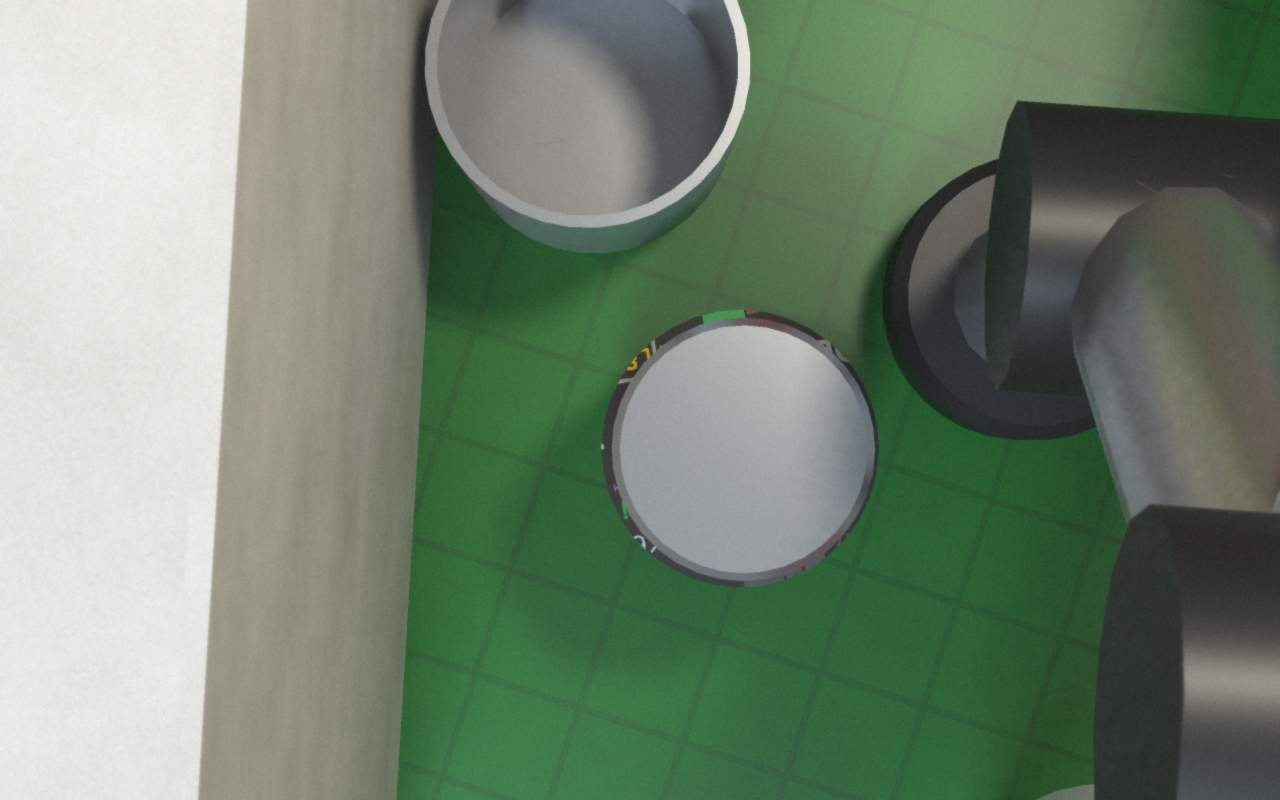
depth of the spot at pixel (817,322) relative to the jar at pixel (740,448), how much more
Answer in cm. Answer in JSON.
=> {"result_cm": 11}
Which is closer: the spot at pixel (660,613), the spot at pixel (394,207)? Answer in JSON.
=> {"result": "spot at pixel (394,207)"}
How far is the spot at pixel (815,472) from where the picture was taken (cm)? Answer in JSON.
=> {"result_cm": 59}
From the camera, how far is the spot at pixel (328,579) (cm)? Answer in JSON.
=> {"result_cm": 51}
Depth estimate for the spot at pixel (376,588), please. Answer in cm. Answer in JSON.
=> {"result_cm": 60}
